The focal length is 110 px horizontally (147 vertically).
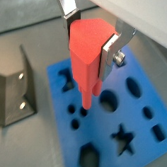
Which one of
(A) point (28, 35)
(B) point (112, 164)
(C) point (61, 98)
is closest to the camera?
(B) point (112, 164)

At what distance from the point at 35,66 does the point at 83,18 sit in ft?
0.807

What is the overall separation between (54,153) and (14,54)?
0.290 meters

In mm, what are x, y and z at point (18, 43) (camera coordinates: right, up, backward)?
(-240, 110, -396)

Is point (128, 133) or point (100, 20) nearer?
point (100, 20)

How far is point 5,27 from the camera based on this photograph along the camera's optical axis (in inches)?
16.55

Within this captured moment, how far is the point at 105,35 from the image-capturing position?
0.124 meters

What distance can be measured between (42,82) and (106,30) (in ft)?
0.822

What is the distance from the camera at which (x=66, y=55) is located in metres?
0.369

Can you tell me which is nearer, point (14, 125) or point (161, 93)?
point (14, 125)

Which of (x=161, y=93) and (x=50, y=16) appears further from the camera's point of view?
(x=50, y=16)

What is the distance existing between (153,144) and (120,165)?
72 millimetres

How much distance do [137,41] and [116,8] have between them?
1.231ft

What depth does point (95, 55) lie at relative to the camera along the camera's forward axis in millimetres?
112

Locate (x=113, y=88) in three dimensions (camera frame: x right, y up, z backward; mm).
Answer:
(70, -8, -257)

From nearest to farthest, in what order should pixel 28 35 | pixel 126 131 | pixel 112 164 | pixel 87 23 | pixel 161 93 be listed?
pixel 87 23 < pixel 112 164 < pixel 126 131 < pixel 161 93 < pixel 28 35

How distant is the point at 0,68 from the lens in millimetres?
348

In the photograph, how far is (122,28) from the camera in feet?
0.319

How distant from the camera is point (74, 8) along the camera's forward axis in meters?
0.138

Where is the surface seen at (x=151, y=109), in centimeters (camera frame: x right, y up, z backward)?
(14.5, -4.1, -23.5)

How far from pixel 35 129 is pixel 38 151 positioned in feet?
0.127

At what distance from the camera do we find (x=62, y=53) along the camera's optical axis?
1.222 feet

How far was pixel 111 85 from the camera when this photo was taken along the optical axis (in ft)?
0.852
